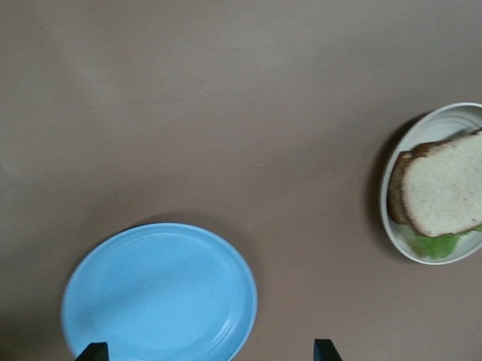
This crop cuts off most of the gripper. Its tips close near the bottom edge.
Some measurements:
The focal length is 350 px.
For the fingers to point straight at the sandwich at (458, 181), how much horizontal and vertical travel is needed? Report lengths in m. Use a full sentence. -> To center the sandwich at (458, 181) on the tool axis, the gripper moves 0.263 m to the right and 0.083 m up.
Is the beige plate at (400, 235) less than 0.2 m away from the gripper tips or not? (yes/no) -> No
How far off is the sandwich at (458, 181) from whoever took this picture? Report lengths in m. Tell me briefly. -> The sandwich at (458, 181) sits 0.390 m from the camera.
